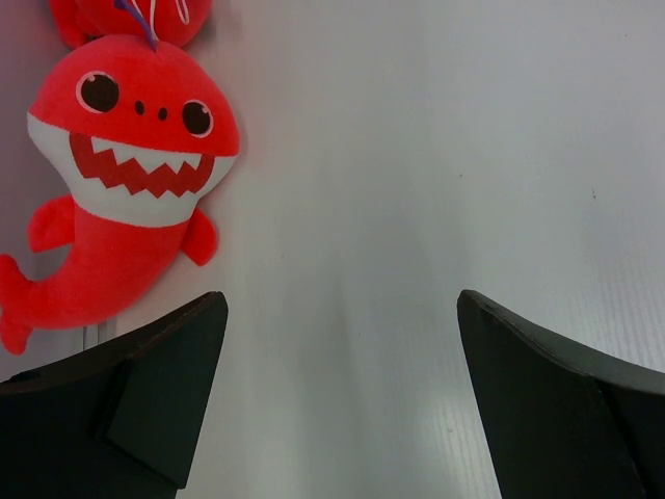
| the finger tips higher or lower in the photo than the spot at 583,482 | higher |
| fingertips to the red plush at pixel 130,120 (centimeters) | 17.5 |
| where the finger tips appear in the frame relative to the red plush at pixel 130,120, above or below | below |
